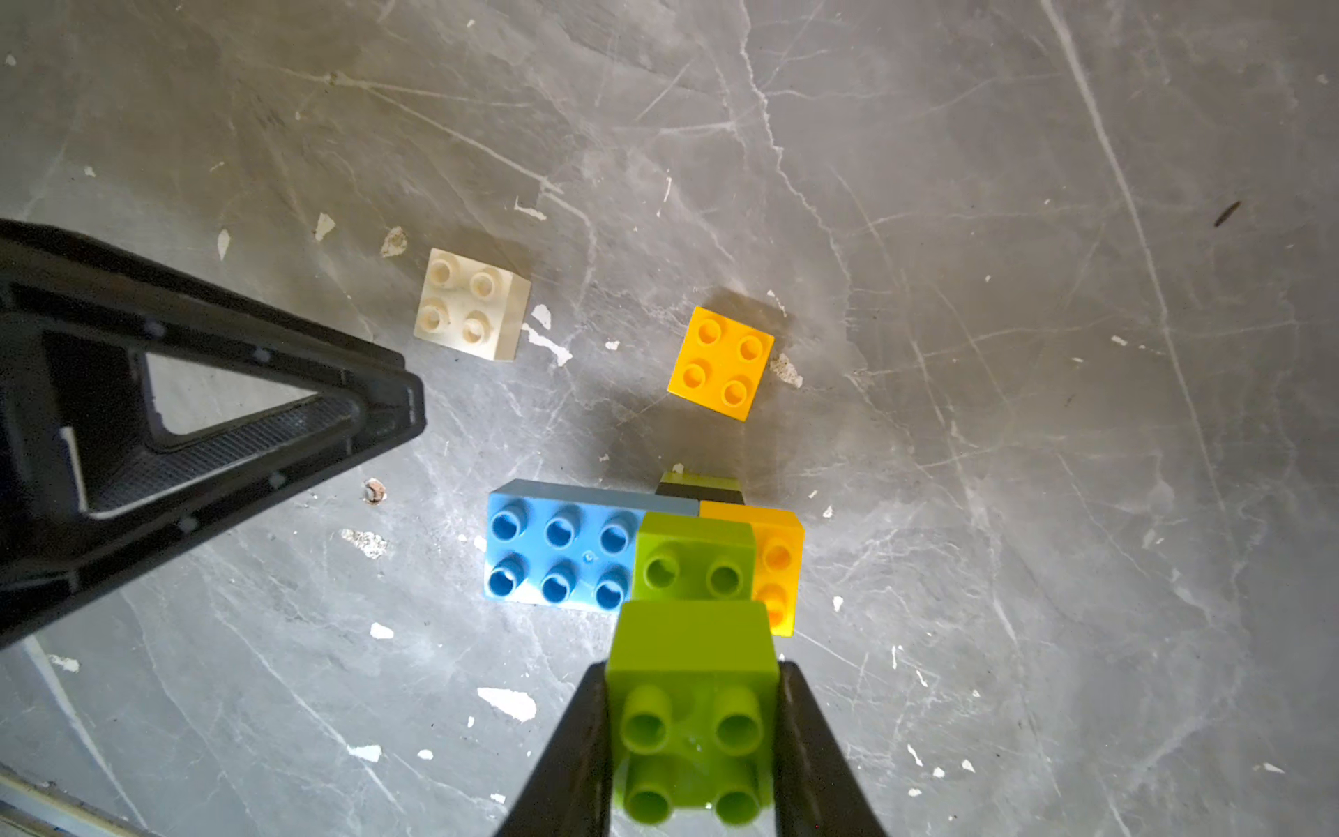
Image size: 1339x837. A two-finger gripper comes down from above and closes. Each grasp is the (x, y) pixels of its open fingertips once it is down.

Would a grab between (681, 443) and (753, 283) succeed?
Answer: Yes

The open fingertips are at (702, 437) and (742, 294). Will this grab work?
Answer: Yes

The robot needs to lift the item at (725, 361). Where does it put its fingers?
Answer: [[656, 340], [780, 390]]

